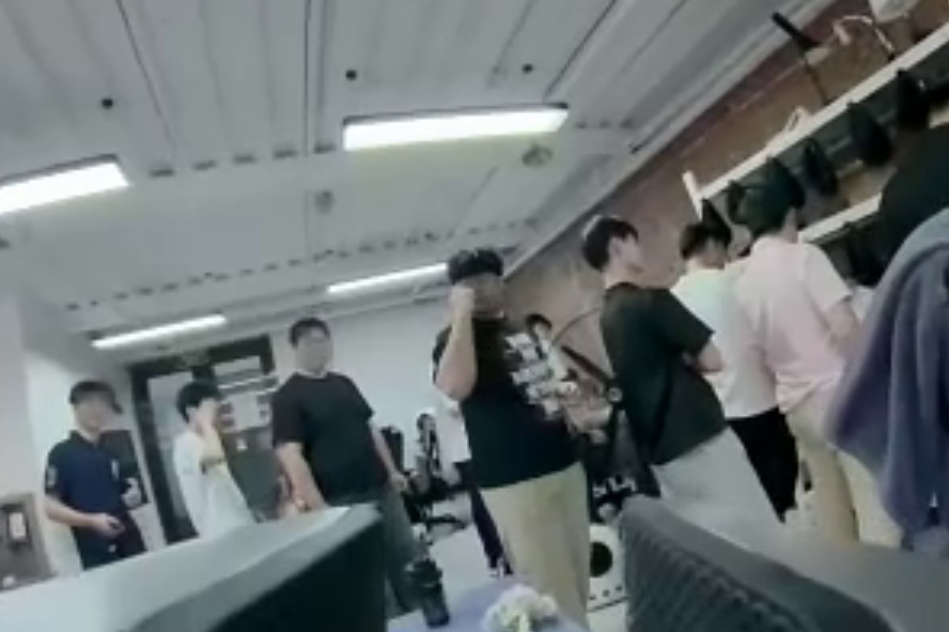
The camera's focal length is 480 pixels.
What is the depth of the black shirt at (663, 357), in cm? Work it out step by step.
Actual size ≈ 54.8 cm
Endpoints: (640, 288), (693, 446)
Apparent size = √((693 - 640)² + (446 - 288)²) = 167 px
Depth = focal length × actual size / apparent size = 480 × 54.8 / 167 = 157.5 cm
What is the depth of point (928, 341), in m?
0.18
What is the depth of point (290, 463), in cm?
210.1
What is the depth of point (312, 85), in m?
2.27
